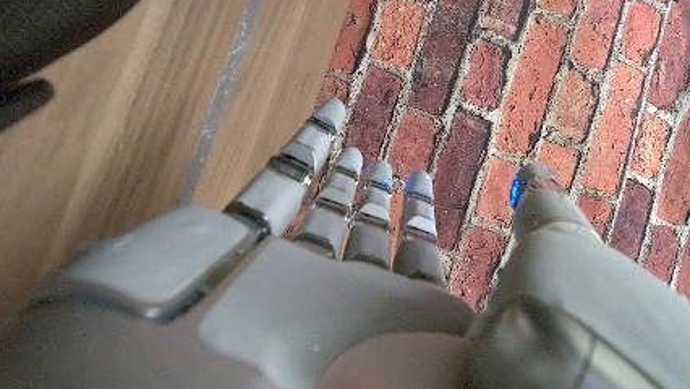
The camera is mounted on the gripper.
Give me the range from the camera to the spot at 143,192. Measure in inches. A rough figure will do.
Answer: 8 in from the camera.
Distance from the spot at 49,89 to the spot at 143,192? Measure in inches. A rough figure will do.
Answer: It comes to 5 in.
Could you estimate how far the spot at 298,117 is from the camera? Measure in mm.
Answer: Looks like 448 mm.
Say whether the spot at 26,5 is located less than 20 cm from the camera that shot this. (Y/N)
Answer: Y
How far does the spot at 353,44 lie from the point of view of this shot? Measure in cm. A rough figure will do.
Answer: The depth is 51 cm.
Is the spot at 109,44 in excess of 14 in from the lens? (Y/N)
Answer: N
